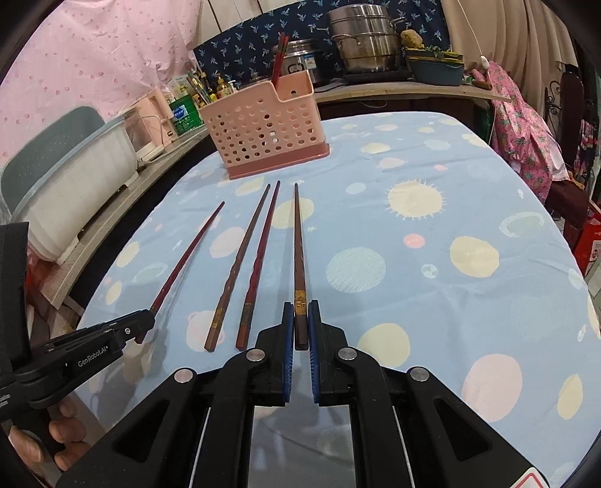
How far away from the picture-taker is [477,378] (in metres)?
0.096

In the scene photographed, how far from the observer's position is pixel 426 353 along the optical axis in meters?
0.122

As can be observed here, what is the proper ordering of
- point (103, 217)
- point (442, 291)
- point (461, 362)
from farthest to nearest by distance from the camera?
point (103, 217), point (442, 291), point (461, 362)

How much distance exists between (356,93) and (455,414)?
79.0 centimetres

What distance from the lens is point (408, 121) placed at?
393mm

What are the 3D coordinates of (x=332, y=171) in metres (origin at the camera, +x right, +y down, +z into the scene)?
(0.042, -0.110, 0.304)

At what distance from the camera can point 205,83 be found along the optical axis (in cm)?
97.0

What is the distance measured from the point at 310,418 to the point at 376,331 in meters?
0.071

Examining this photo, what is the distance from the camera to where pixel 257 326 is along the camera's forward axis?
0.570 ft

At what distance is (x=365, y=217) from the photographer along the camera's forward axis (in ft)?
0.729

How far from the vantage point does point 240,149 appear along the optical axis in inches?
13.84

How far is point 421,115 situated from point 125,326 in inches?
24.25

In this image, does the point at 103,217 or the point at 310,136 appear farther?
the point at 103,217

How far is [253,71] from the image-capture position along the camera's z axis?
1.043 meters

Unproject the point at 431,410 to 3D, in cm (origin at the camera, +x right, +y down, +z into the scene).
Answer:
(3.4, 4.2, 4.4)

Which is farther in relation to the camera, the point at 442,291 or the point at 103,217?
the point at 103,217

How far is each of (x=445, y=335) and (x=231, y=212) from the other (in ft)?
0.932

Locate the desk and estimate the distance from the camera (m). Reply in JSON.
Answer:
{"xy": [432, 285], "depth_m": 0.152}

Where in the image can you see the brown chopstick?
(298, 248)
